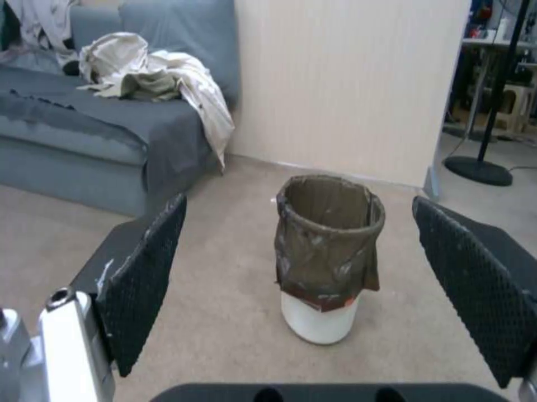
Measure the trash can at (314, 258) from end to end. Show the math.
Physical size ≈ 22.8 cm
Edge pixels: (276, 257), (376, 262)
Apparent size = √((376 − 276)² + (262 − 257)²) = 100 px
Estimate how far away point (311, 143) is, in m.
1.555
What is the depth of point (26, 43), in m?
1.494
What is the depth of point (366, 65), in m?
1.395
